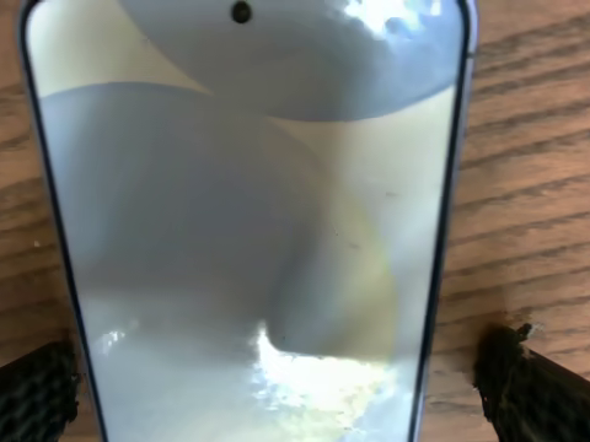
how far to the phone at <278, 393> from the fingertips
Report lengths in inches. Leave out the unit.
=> 0.3
